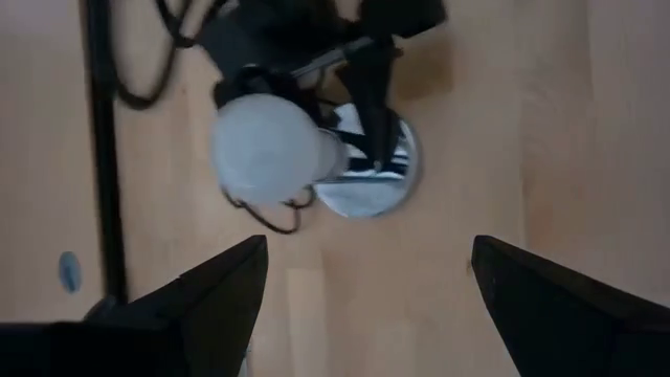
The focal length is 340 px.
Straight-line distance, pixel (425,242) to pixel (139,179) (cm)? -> 40.3 centimeters
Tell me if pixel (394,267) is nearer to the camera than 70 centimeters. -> yes
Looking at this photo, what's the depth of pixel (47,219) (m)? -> 0.625 meters
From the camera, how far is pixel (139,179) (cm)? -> 46.9 centimeters
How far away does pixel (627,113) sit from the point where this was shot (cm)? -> 20.3 centimeters
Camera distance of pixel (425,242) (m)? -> 0.268 meters
